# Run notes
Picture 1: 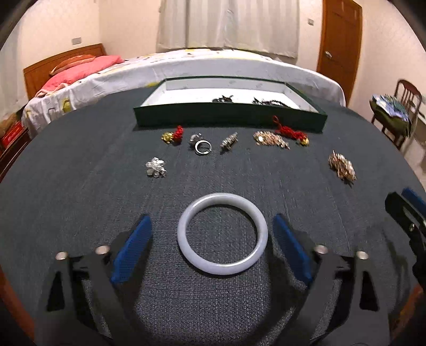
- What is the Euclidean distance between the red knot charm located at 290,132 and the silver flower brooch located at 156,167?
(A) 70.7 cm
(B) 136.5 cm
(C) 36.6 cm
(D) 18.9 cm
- D
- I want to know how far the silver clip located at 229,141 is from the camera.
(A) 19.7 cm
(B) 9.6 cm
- A
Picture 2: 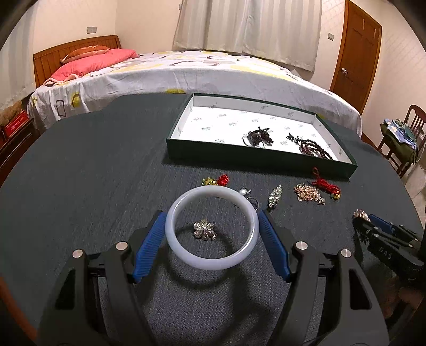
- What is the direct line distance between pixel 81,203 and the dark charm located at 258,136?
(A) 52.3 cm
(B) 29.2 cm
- B
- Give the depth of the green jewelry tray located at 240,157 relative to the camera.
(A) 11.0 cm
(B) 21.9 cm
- B
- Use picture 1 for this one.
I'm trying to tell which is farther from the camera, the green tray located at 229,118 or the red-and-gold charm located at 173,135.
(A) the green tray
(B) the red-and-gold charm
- A
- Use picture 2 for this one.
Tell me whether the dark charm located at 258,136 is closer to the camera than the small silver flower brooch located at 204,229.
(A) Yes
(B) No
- B
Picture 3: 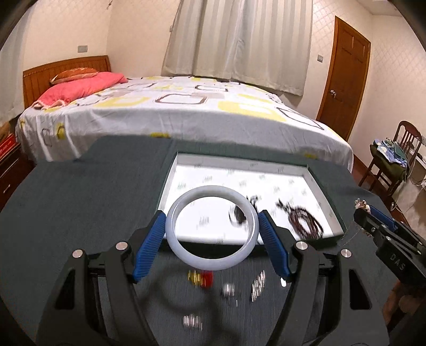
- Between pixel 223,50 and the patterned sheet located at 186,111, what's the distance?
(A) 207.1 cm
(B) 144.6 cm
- B
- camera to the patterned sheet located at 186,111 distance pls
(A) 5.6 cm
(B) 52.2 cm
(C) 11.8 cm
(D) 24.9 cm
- B
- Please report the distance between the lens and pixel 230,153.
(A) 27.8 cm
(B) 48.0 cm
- B
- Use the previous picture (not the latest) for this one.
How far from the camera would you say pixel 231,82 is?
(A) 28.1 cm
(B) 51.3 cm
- B
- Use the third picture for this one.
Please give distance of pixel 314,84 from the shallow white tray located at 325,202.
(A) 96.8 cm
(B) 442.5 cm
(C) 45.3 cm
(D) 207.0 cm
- D
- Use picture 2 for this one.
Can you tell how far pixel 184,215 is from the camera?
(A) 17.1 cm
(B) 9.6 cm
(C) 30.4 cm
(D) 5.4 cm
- A
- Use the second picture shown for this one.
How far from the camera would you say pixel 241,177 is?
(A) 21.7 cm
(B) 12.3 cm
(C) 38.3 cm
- A
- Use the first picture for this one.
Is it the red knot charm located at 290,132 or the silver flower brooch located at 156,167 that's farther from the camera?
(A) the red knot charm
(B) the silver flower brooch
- A
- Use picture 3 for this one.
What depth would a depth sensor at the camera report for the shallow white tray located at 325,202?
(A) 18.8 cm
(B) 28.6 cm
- B
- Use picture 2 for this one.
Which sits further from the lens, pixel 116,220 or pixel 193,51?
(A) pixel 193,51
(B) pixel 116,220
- A
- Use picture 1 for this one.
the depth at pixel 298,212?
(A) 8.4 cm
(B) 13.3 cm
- B
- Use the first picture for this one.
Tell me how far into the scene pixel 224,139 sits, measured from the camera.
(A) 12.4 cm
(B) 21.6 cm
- B
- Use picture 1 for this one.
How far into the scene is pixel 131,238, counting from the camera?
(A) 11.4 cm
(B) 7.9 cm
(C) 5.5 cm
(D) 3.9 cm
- B
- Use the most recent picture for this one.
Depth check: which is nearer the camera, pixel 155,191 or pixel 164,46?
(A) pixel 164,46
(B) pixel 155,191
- B
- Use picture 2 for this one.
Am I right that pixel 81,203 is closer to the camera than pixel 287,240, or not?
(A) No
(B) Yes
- A
